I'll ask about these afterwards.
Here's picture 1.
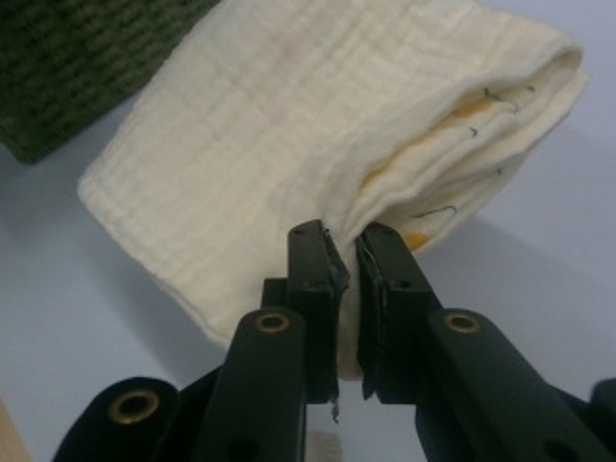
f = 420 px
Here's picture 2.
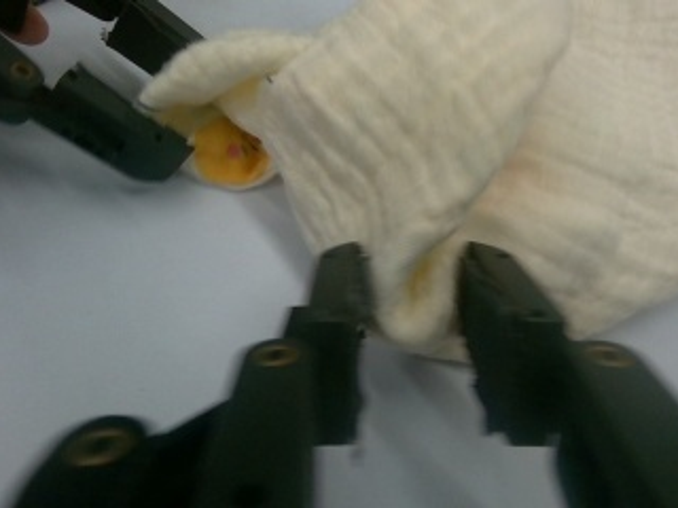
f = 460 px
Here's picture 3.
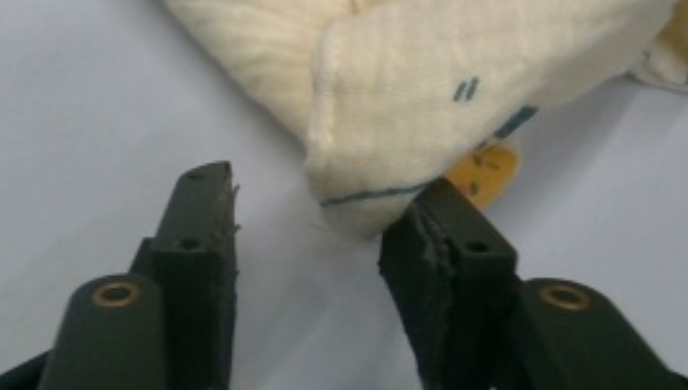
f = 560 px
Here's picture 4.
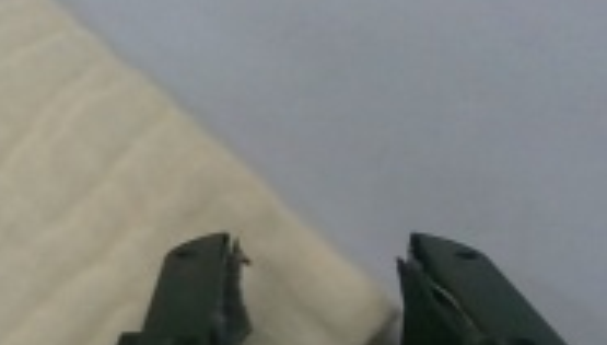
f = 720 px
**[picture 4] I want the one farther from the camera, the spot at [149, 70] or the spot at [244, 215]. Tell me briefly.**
the spot at [149, 70]

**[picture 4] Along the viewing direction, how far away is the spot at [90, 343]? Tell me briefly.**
The depth is 9.7 cm.

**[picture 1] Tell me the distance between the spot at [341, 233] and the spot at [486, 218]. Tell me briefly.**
Roughly 13.6 cm in a straight line.

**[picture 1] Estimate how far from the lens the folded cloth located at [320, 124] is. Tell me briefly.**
The depth is 13.6 cm.

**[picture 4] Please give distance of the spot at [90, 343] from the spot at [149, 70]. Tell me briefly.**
Approximately 6.6 cm.

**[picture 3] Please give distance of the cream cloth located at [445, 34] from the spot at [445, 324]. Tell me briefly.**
Roughly 4.3 cm in a straight line.

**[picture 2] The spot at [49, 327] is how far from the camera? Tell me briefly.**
It's roughly 14.8 cm from the lens.

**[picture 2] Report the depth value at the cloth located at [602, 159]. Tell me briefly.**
12.4 cm from the camera.

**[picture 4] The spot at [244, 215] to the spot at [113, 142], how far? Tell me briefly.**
roughly 2.8 cm

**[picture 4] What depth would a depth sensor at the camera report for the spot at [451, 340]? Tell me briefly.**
Close to 7.9 cm.

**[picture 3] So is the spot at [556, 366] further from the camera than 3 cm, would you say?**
Yes.

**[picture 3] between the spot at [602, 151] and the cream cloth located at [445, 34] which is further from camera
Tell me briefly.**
The spot at [602, 151], by depth.

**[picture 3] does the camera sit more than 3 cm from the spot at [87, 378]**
Yes.

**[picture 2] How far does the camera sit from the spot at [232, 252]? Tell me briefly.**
Looks like 15.5 cm.

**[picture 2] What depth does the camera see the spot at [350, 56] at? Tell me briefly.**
Maybe 11.2 cm.

